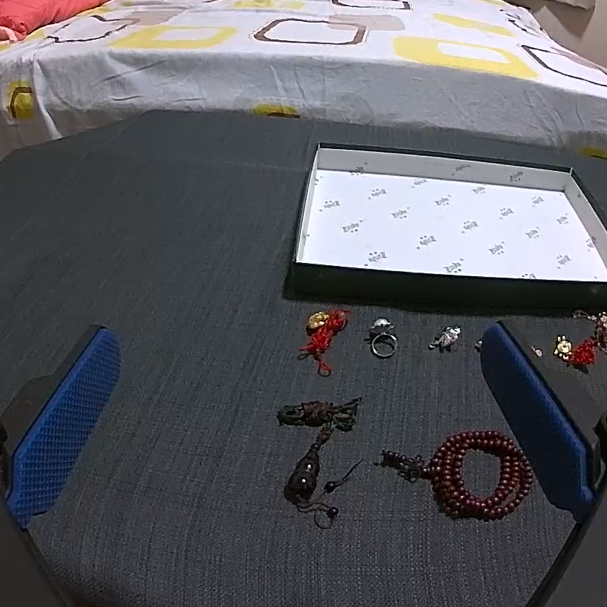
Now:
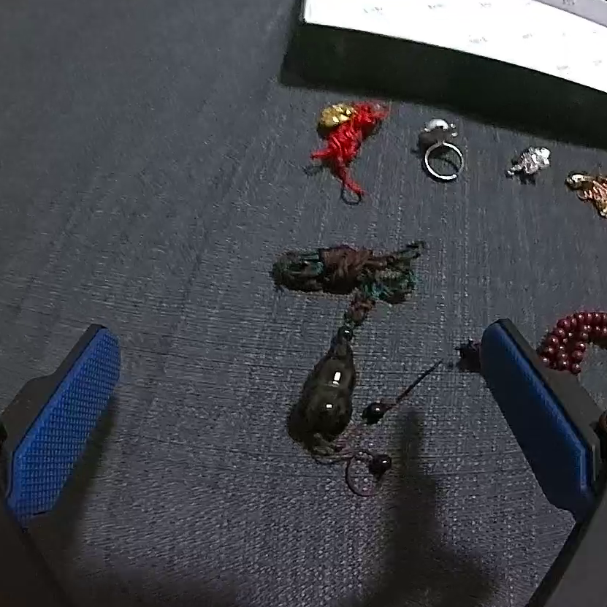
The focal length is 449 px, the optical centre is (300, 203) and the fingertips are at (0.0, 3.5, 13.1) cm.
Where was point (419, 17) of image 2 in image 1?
[385, 228]
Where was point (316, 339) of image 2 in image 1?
[300, 450]
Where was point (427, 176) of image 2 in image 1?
[373, 355]
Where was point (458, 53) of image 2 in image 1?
[402, 273]
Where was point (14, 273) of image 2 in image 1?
[127, 415]
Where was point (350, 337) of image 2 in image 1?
[319, 448]
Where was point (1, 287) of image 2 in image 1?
[120, 422]
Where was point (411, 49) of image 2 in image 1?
[369, 274]
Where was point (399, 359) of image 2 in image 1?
[346, 460]
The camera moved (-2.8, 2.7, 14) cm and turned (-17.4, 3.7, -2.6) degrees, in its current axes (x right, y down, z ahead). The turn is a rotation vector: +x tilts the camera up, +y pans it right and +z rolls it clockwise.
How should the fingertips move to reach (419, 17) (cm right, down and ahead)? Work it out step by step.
In image 1: (385, 228)
Lens distortion: too large to triangulate
Estimated depth: about 29.4 cm
Right of the camera: about 8.5 cm
Down from the camera: about -13.3 cm
Offset = (right, down, depth) - fingertips = (8.5, -13.3, 29.4) - (0.0, 3.5, 13.1) = (8.5, -16.8, 16.3) cm
Between the fingers? no
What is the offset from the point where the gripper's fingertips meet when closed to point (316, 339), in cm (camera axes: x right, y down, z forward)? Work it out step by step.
In image 1: (300, 450)
Lens distortion: large, but it has little effect on this depth
With the camera's turn undone = (300, 450) rotated by (17.4, -3.7, 2.6) degrees = (265, 293)
Parallax in x = 265 - 316 = -51 px
Pixels from centre = 265 - 300 = -35 px
Depth = (focal length * move right - pixels from centre * move ahead) / parallax = (449 * (-2.8) - (-35) * 14) / (-51) = (-1257.2 - (-490)) / (-51) = -767.2 / (-51) = 15.0 cm
Right of the camera = (x - centre x) * depth / focal length = (316 - 300) * 15.0 / 449 = 0.5 cm
Down from the camera = (y - centre y) * depth / focal length = (339 - 203) * 15.0 / 449 = 4.5 cm
Offset = (right, down, depth) - fingertips = (0.5, 4.5, 15.0) - (0.0, 3.5, 13.1) = (0.5, 1.0, 1.9) cm
Between the fingers? no
